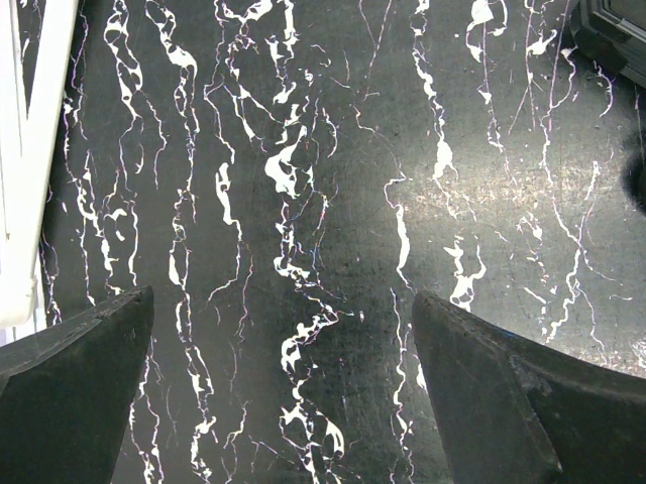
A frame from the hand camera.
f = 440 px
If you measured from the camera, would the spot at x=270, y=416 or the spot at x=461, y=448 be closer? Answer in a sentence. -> Of the spot at x=270, y=416 and the spot at x=461, y=448, the shallower in depth is the spot at x=461, y=448.
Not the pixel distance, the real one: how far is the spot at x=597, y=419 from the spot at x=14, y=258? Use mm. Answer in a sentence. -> As the crow flies, the spot at x=597, y=419 to the spot at x=14, y=258 is 465 mm.
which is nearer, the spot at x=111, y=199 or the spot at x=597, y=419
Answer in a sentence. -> Of the two, the spot at x=111, y=199 and the spot at x=597, y=419, the one nearest the camera is the spot at x=597, y=419.
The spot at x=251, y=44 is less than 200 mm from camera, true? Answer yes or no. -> no
